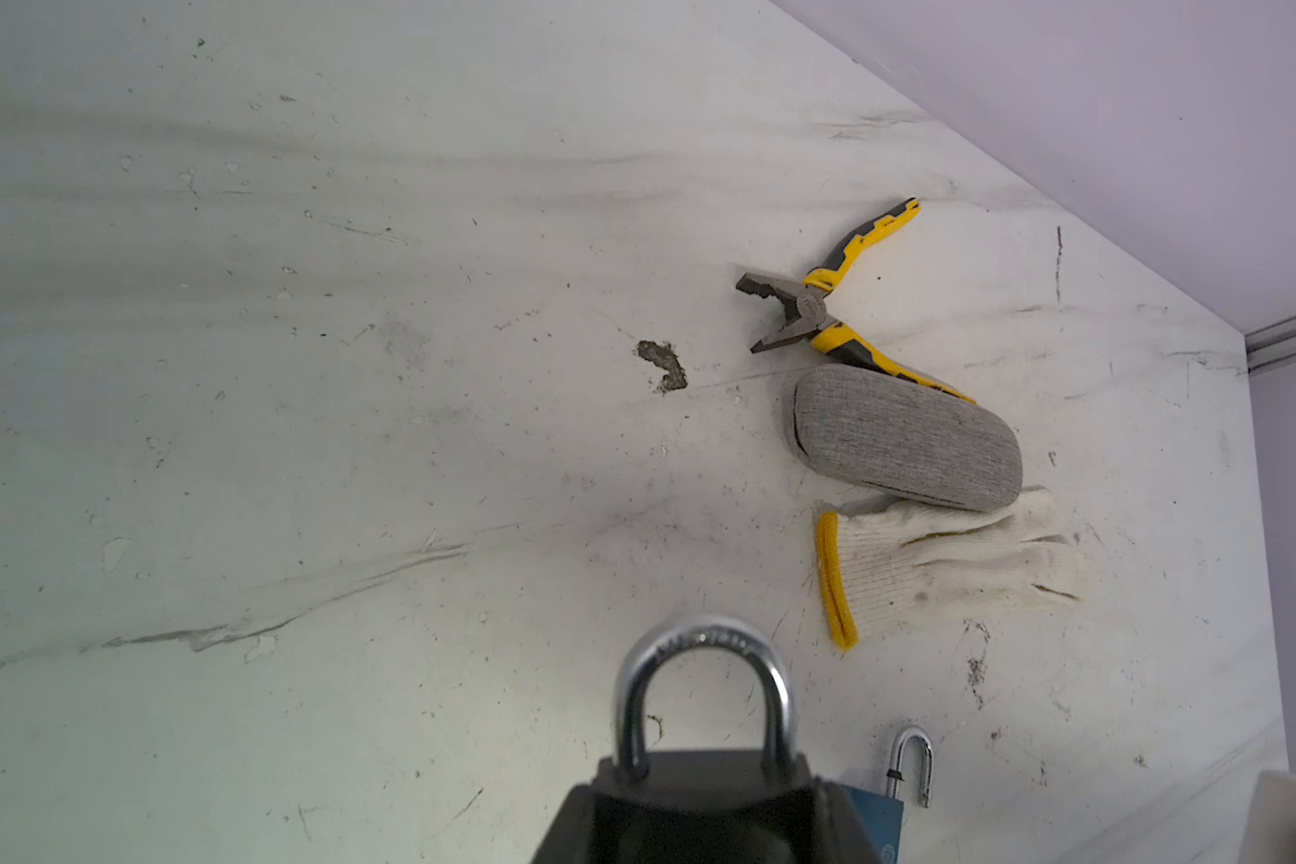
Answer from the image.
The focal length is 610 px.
Prompt: Tell me: the black padlock at [703, 814] or the grey fabric case at [888, 433], which is nearer the camera?
Response: The black padlock is nearer.

Prompt: Could you tell me the width of the grey fabric case at [888, 433]? Use mm.
Response: 60 millimeters

Prompt: How far off is the white knit glove at [918, 564] from whoever took this picture? Use mm.
Response: It's roughly 347 millimeters from the lens.

